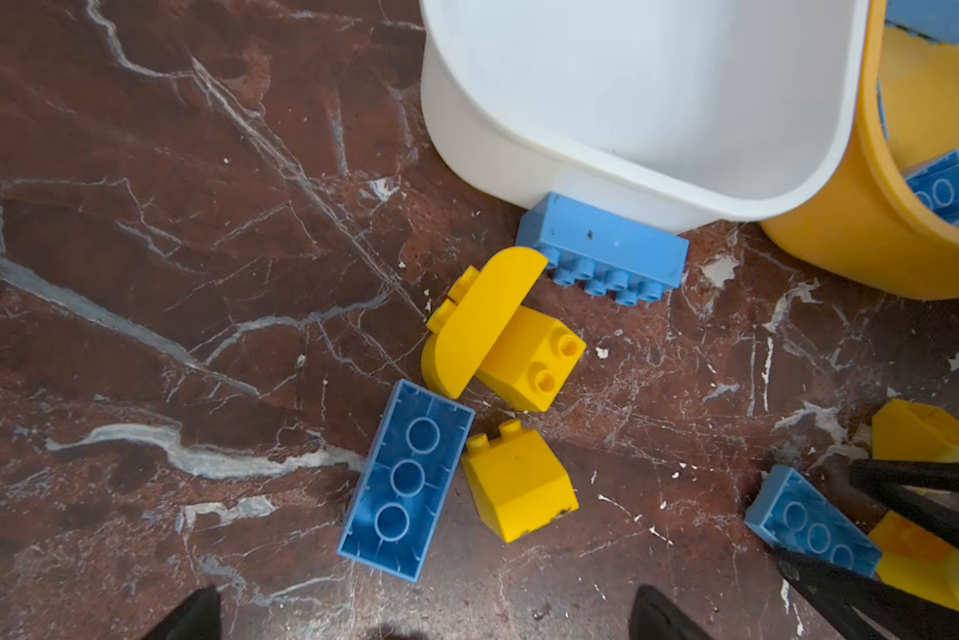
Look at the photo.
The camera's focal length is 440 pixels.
Query: If the arm is centered on the blue brick seen at x=795, y=520 and needs to be centered on the blue lego seen at x=419, y=441, does it move right or left in the camera view?
Result: Left
Query: In image pixels, stepping by dx = x of the blue brick seen at x=795, y=520 minus x of the blue lego seen at x=419, y=441 moves you which way, left or right?
Result: Right
Query: Does a leftward nudge carry the white tub seen at x=651, y=94 away from the centre or toward the centre of the image?
Result: Toward the centre
